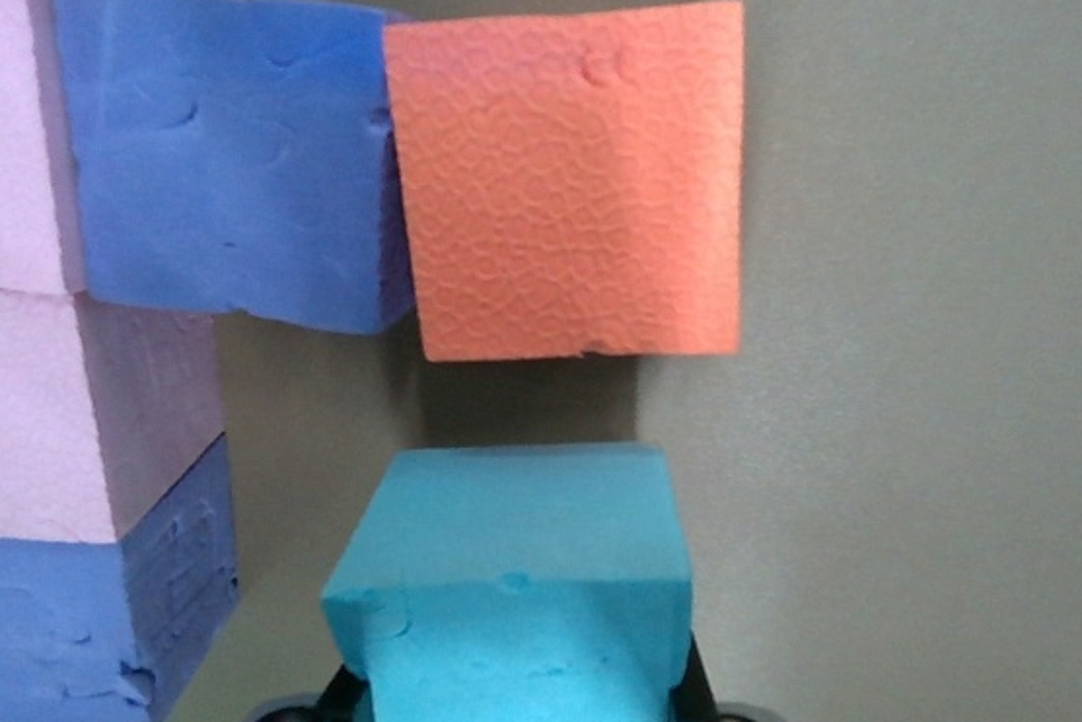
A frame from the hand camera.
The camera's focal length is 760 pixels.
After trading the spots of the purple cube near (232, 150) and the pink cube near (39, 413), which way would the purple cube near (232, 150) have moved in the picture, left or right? left
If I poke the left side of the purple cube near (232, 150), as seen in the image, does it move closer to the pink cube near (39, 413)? no
